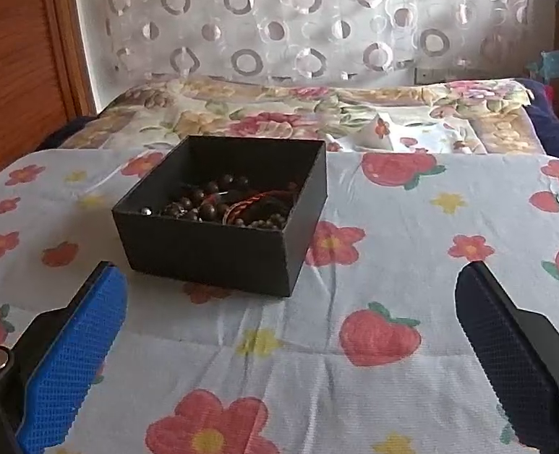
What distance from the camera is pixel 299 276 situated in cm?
31.4

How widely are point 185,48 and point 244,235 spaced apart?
2.090 metres

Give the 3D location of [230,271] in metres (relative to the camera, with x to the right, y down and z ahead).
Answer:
(-0.033, 0.030, 0.297)

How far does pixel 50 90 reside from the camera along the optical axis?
1221 mm

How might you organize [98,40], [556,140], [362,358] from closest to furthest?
1. [362,358]
2. [556,140]
3. [98,40]

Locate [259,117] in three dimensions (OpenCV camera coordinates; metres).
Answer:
(-0.061, -0.322, 1.286)

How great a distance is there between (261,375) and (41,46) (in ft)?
4.272

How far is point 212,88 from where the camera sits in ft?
4.729

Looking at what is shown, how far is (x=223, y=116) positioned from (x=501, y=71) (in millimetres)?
1488

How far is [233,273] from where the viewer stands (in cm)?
29.7

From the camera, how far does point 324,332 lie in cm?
27.0

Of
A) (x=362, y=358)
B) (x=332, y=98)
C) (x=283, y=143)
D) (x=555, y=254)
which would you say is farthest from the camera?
(x=332, y=98)

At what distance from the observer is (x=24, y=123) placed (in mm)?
1117

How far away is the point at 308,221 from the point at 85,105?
1357mm

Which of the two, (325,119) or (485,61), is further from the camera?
(485,61)

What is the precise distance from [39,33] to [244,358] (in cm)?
128.6

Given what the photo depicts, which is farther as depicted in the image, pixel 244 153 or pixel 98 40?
pixel 98 40

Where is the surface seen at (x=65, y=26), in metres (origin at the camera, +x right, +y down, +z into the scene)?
(-0.709, -0.622, 1.221)

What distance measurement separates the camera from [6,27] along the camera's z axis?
974 mm

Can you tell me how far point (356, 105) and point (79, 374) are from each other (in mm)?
1294

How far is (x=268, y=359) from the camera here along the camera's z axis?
25.6 centimetres

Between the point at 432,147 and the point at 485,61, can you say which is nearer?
the point at 432,147

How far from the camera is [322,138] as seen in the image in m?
1.140
